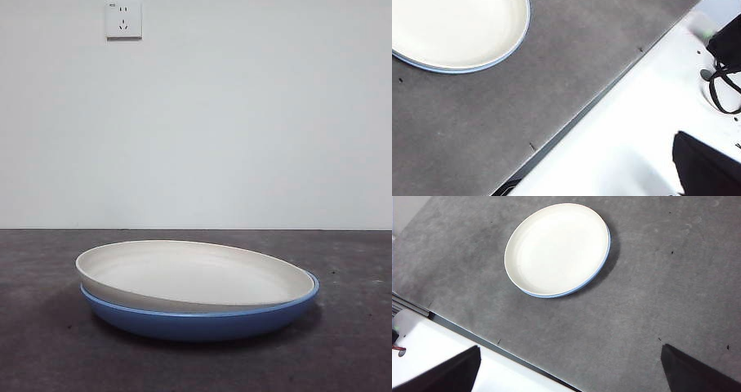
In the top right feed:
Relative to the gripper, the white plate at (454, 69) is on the left.
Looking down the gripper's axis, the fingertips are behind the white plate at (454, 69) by 294 millimeters.
